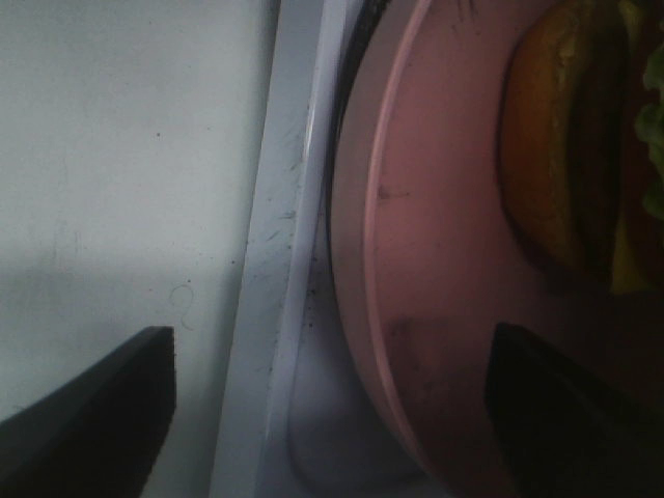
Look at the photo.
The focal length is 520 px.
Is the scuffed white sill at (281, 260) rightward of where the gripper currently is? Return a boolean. False
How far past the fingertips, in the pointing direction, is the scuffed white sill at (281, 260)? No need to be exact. Roughly 2 inches ahead of the tips.
